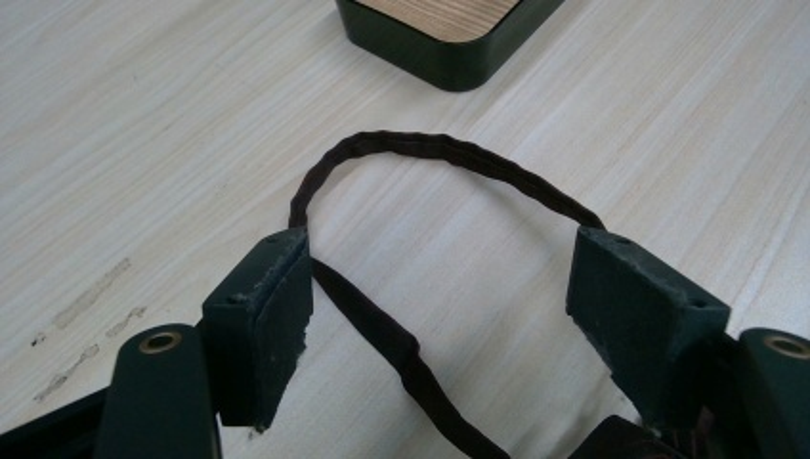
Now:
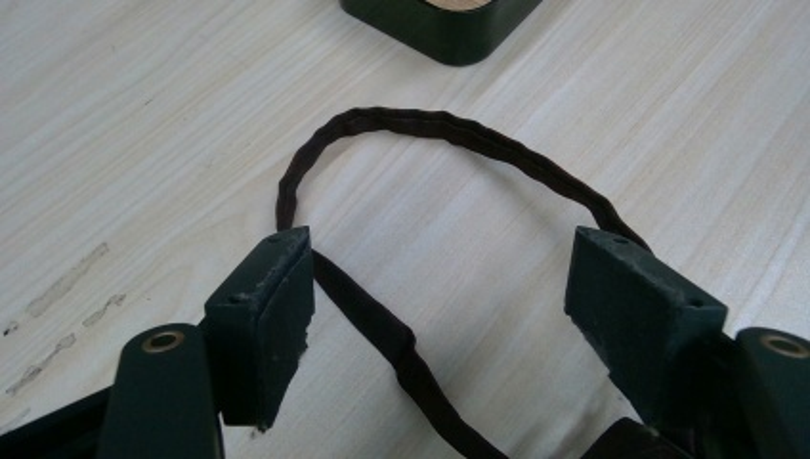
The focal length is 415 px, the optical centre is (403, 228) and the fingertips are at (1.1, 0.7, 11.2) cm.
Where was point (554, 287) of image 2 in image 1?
[550, 297]
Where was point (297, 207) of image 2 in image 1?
[308, 224]
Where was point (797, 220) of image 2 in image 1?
[775, 233]
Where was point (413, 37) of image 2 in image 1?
[415, 66]
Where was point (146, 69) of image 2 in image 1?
[166, 97]
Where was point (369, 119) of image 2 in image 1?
[375, 142]
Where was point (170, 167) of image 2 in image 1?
[189, 187]
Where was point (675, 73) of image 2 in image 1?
[660, 97]
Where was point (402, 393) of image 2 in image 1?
[407, 397]
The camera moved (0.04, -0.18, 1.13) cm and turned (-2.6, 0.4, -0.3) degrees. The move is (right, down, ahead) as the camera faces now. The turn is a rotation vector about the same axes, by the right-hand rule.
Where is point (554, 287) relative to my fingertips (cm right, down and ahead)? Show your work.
In image 1: (550, 297)
Lens distortion: small
With the camera's turn undone = (550, 297) rotated by (2.6, -0.4, 0.3) degrees = (545, 278)
Parallax in x = 545 - 554 = -9 px, too small to triangulate
Estimated depth ≈ 15.0 cm
Right of the camera = (x - centre x) · depth / focal length = (554 - 403) · 15.0 / 415 = 5.5 cm
Down from the camera = (y - centre y) · depth / focal length = (287 - 228) · 15.0 / 415 = 2.1 cm
From the fingertips = (right, down, depth) - fingertips = (5.5, 2.1, 15.0) - (1.1, 0.7, 11.2) = (4.4, 1.4, 3.8) cm
Is that point where the fingertips would close? no
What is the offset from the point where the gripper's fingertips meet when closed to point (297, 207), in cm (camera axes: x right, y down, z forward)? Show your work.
In image 1: (308, 224)
Lens distortion: small
With the camera's turn undone = (308, 224) rotated by (2.6, -0.4, 0.3) degrees = (305, 205)
Parallax in x = 305 - 297 = 8 px, too small to triangulate
Estimated depth ≈ 17.5 cm
Right of the camera = (x - centre x) · depth / focal length = (297 - 403) · 17.5 / 415 = -4.5 cm
Down from the camera = (y - centre y) · depth / focal length = (207 - 228) · 17.5 / 415 = -0.9 cm
From the fingertips = (right, down, depth) - fingertips = (-4.5, -0.9, 17.5) - (1.1, 0.7, 11.2) = (-5.6, -1.6, 6.3) cm
Is that point where the fingertips would close? no
